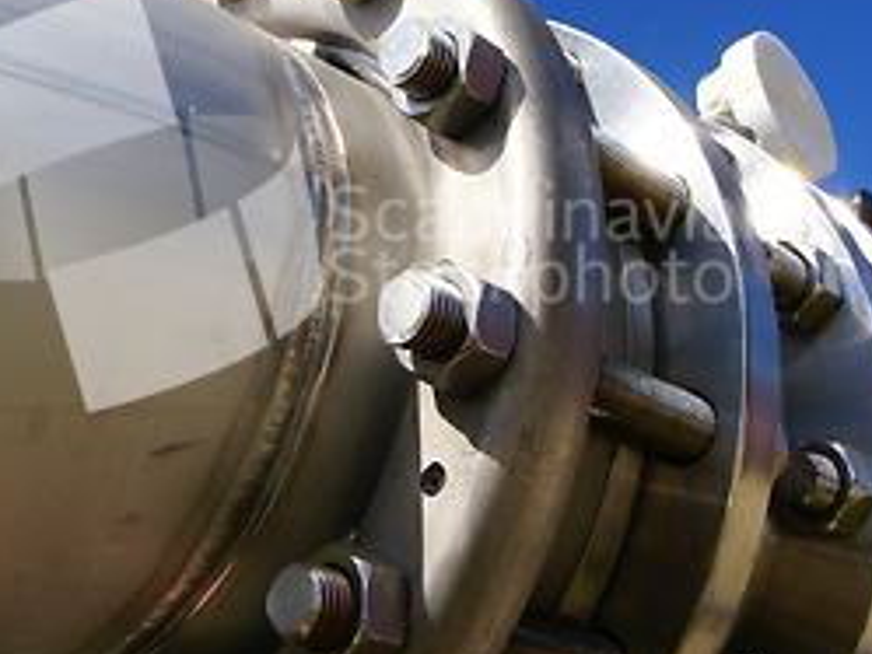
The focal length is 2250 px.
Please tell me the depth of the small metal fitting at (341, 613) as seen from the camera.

Estimated at 91.1 cm.

